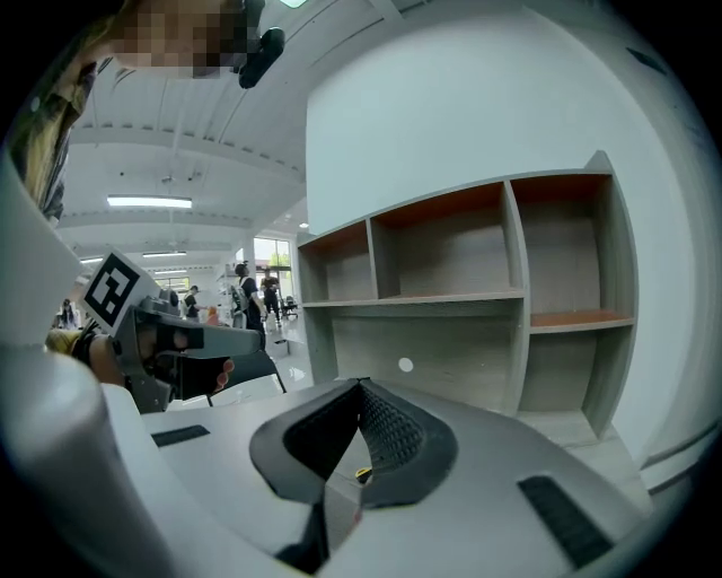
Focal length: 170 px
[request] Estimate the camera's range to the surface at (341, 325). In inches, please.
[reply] Around 26.4 inches
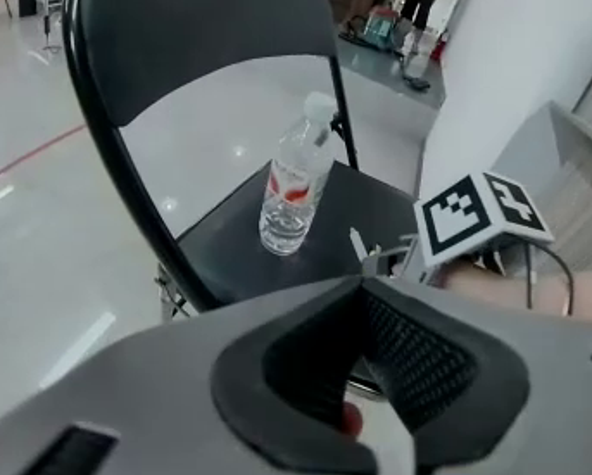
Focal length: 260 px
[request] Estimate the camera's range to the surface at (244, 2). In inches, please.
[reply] Around 8.9 inches
